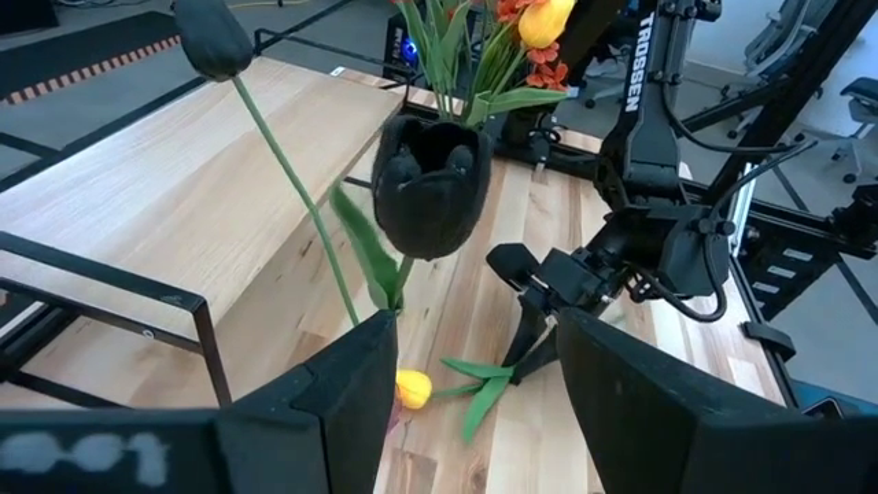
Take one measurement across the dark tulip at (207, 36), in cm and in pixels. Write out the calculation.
Real span ≈ 3.2 cm
Endpoints: (184, 48), (237, 22)
Span in pixels = sqrt((237 - 184)^2 + (48 - 22)^2) = 59 px
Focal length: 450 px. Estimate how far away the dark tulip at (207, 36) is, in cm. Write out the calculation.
Distance = focal length * real span / span in pixels = 450 * 3.2 / 59 = 24.4 cm
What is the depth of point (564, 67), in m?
0.44
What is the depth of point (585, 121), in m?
2.95
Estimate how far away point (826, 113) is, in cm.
316.1
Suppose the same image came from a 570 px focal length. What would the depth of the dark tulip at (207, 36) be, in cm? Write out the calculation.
Distance = focal length * real span / span in pixels = 570 * 3.2 / 59 = 30.9 cm
